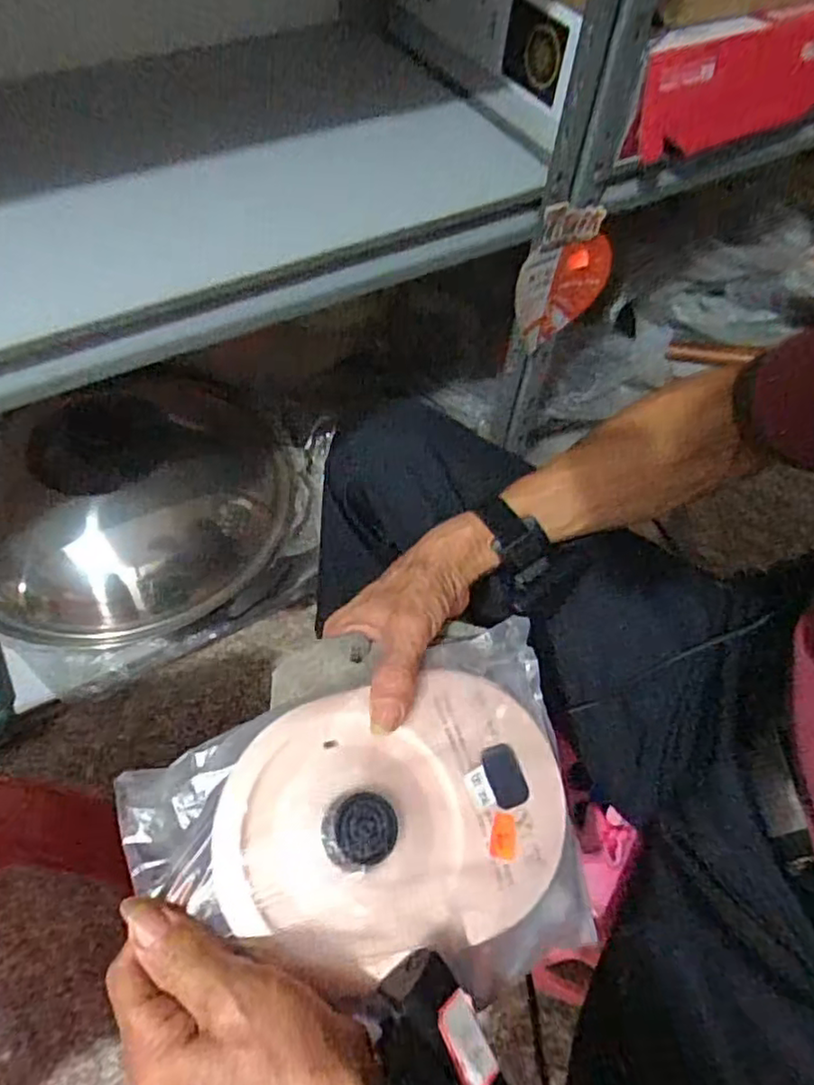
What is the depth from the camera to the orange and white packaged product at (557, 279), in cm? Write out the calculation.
Edges: (592, 206), (529, 354)
Actual span parallel to the image plane ≈ 17.5 cm
Span in the image = sqrt((592 - 529)^2 + (354 - 206)^2) = 161 px
Focal length ≈ 650 px
Depth = focal length * actual span / span in the image = 650 * 17.5 / 161 = 70.7 cm
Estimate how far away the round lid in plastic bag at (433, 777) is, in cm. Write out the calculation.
Edges: (116, 810), (568, 810)
Actual span parallel to the image plane ≈ 24.8 cm
Span in the image = 568 - 116 = 452 px
Depth = focal length * actual span / span in the image = 650 * 24.8 / 452 = 35.7 cm
